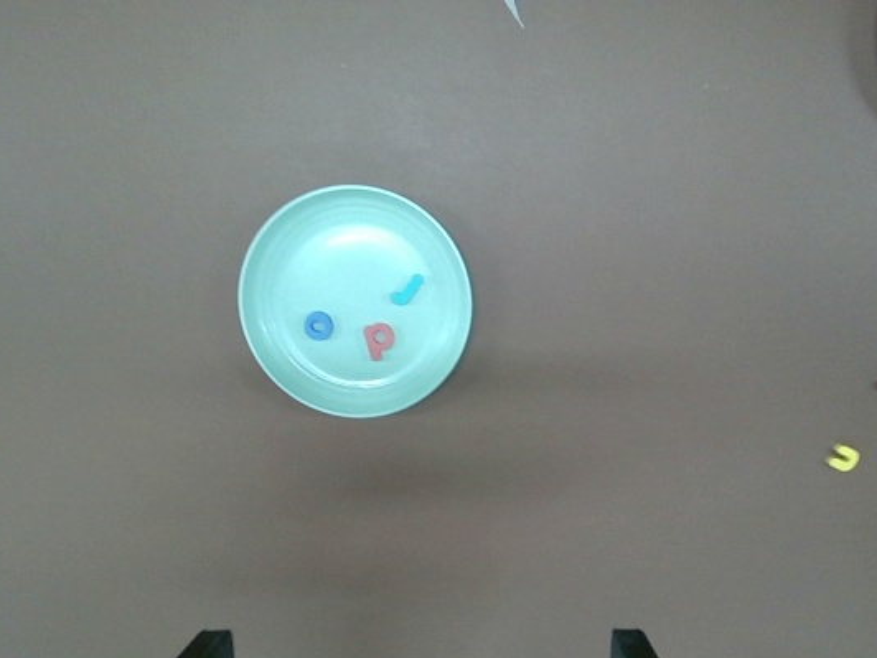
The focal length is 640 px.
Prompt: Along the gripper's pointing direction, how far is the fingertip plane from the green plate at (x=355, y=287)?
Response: The green plate at (x=355, y=287) is 40.9cm ahead.

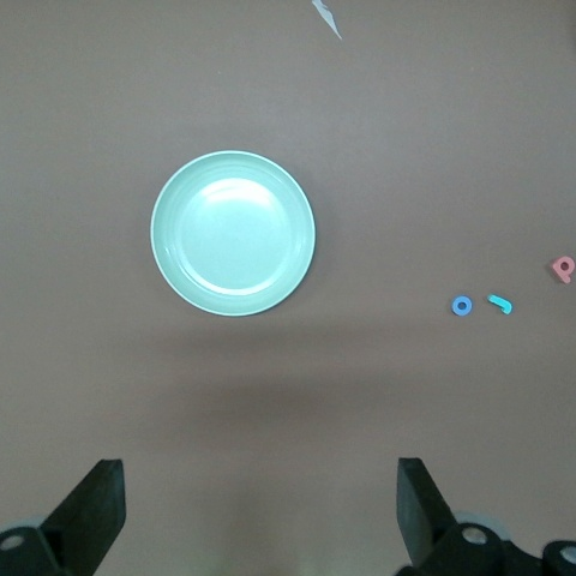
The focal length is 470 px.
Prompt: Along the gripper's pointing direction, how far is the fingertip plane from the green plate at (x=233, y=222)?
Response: The green plate at (x=233, y=222) is 42.3cm ahead.

